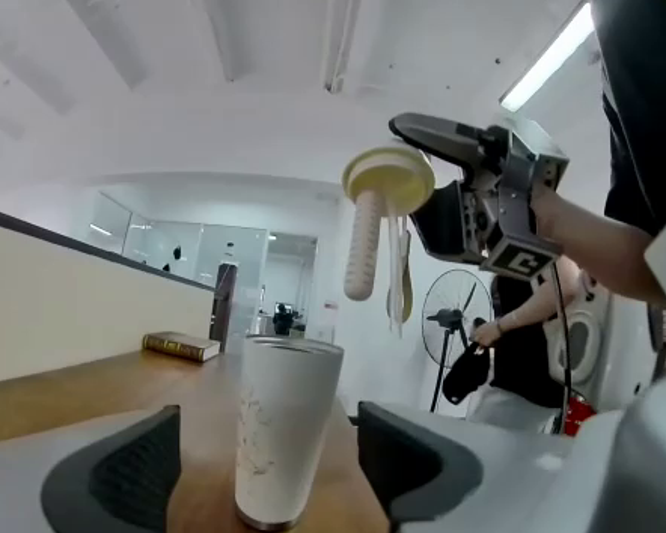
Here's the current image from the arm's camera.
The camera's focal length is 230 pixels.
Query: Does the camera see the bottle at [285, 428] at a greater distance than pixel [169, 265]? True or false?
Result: false
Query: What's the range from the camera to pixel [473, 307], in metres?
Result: around 1.856 metres
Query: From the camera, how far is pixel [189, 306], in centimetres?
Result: around 89.1 centimetres
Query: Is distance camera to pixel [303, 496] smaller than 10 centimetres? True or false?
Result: false
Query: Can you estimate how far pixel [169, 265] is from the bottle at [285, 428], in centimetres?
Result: around 421.3 centimetres
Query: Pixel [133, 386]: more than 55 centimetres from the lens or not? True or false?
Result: false
